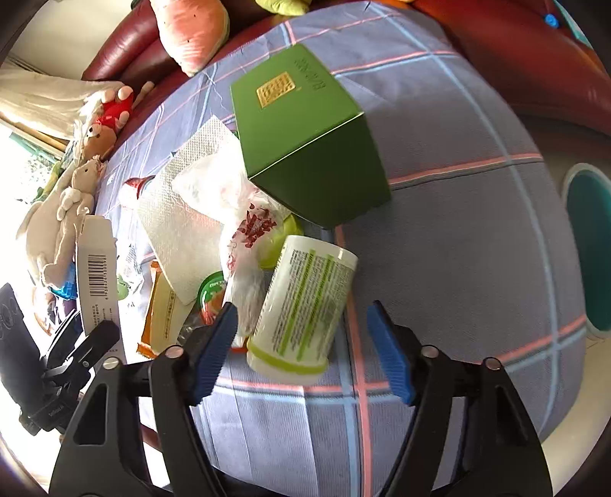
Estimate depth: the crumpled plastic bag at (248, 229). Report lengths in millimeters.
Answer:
160
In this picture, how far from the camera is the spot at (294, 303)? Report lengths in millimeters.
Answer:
129
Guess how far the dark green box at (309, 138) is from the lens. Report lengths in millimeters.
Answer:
92
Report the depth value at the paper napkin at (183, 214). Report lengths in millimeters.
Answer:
201
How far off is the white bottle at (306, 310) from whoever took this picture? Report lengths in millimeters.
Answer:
128
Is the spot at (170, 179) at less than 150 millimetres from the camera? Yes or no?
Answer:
no
